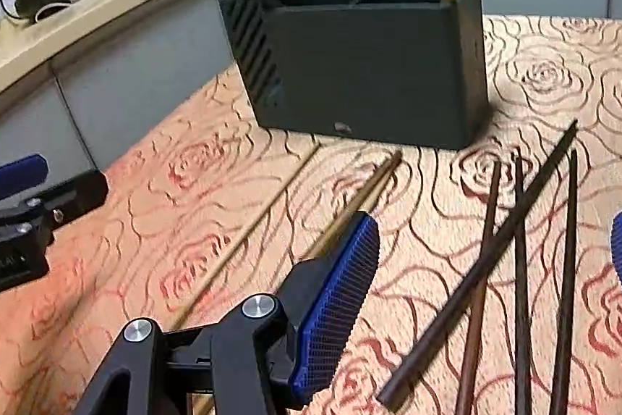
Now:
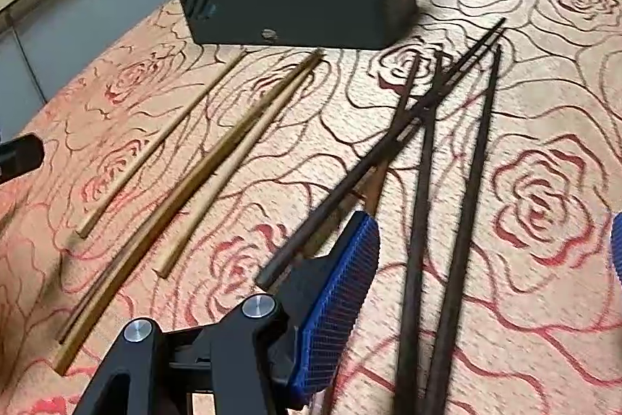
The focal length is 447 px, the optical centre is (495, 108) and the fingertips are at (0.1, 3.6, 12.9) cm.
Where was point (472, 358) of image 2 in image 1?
out of view
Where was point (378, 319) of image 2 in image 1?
out of view
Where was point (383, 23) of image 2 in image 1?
[463, 128]
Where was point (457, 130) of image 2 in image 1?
[546, 242]
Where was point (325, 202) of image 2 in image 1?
[435, 321]
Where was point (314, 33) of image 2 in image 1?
[389, 130]
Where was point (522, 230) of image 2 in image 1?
[613, 341]
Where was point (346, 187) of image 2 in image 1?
[453, 306]
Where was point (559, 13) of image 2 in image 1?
out of view
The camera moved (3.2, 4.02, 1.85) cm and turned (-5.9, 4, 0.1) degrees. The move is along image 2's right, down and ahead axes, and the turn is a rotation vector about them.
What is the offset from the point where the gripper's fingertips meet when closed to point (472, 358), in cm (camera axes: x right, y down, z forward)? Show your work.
In image 1: out of view, so can't triangulate
Depth by eye ≈ 13.8 cm
Right of the camera ≈ -0.8 cm
Down from the camera ≈ 8.7 cm
Offset = (right, down, depth) - fingertips = (-0.8, 8.7, 13.8) - (0.1, 3.6, 12.9) = (-0.9, 5.1, 0.9) cm
Between the fingers? no
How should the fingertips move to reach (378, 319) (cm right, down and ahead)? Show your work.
In image 1: out of view, so can't triangulate
Depth by eye ≈ 14.9 cm
Right of the camera ≈ -4.4 cm
Down from the camera ≈ 7.8 cm
Offset = (right, down, depth) - fingertips = (-4.4, 7.8, 14.9) - (0.1, 3.6, 12.9) = (-4.5, 4.2, 2.0) cm
Between the fingers? no
